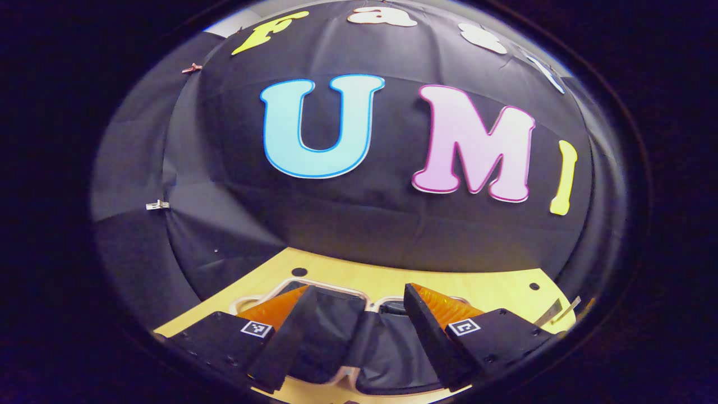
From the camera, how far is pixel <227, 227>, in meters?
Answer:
about 0.541 m
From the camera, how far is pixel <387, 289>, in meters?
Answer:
about 0.462 m
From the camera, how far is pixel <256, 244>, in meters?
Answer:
about 0.603 m
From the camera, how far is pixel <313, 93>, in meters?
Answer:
about 0.372 m
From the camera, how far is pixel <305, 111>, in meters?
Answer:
about 0.388 m
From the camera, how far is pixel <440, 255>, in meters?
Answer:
about 0.479 m
